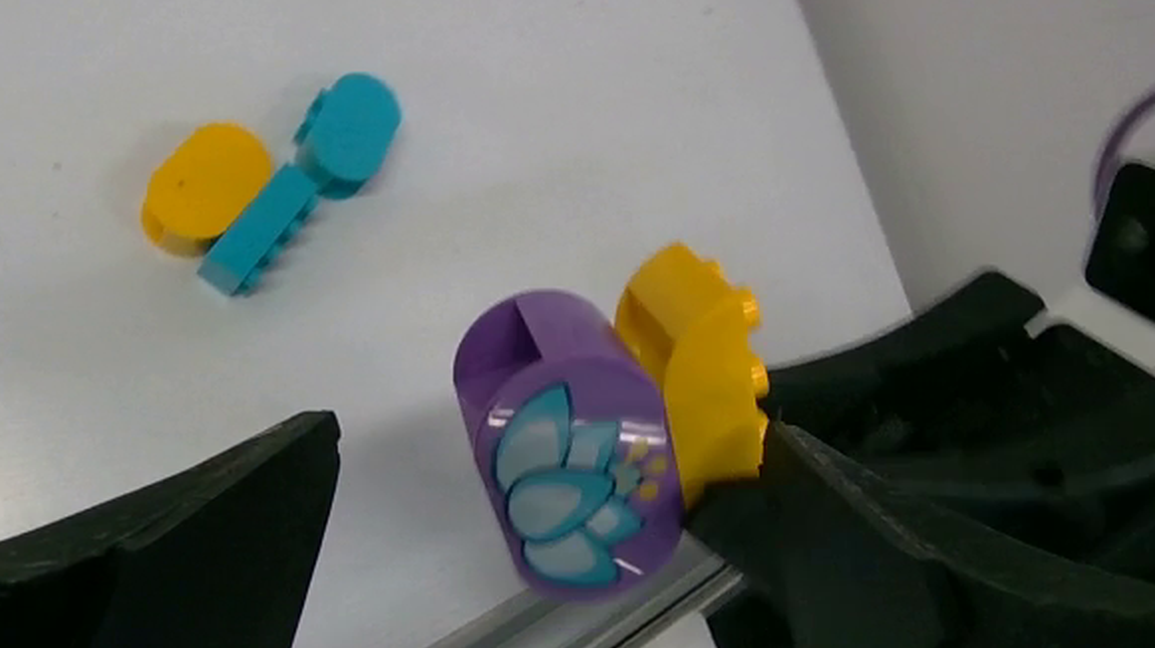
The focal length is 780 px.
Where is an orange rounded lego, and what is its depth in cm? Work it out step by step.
Position in the image: (205, 183)
Endpoints: (149, 240), (253, 136)
Size in the image = √((253 − 149)² + (240 − 136)²) = 147 px
Real size ≈ 6.8 cm
Distance = focal length × real size ÷ size in the image = 780 × 6.8 ÷ 147 = 36.1 cm
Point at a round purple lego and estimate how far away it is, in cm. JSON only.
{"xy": [567, 472], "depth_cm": 15.0}
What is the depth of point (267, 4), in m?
0.420
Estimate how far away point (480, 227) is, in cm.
46.7
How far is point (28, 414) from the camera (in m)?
0.325
